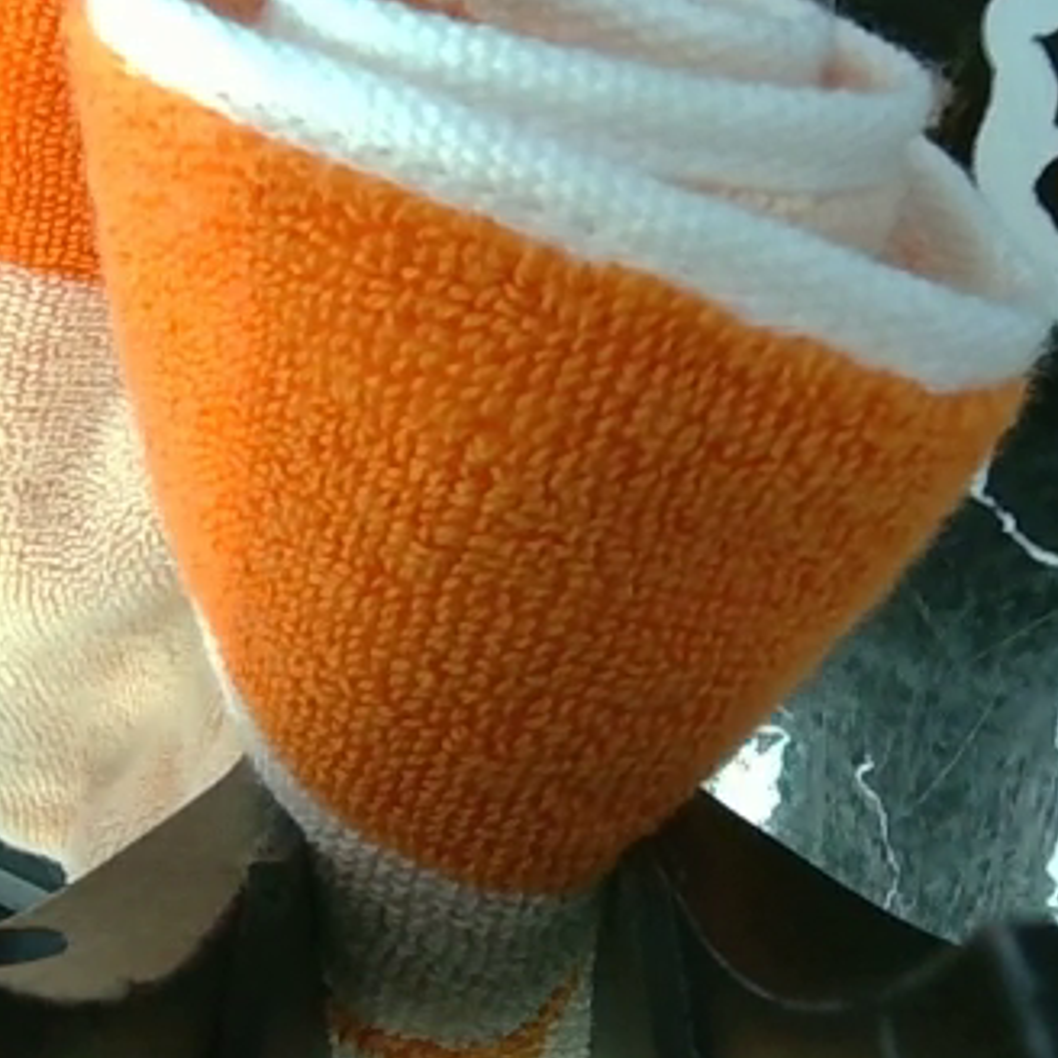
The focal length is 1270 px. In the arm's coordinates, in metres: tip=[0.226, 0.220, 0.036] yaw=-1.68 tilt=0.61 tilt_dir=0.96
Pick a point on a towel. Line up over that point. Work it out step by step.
Towel: pixel (208, 272)
Going straight down, the gripper lands at: (571, 589)
Offset right in the image: about 0.004 m
Offset up in the image: about 0.067 m
Image right, in the arm's axes = (cos(yaw), sin(yaw)) = (cos(-1.68), sin(-1.68)) = (-0.109, -0.994)
Image up, in the arm's axes = (-sin(yaw), cos(yaw)) = (0.994, -0.109)
Move = offset right * image right + offset up * image up = 0.004 * (-0.109, -0.994) + 0.067 * (0.994, -0.109) = (0.066, -0.011) m
New position = tip + move = (0.226, 0.220) + (0.066, -0.011) = (0.292, 0.209) m
Length of the move = sqrt(0.066^2 + (-0.011)^2) = 0.067 m
Lined up to begin with (within 0.02 m)? 0.067 >= 0.02, so no
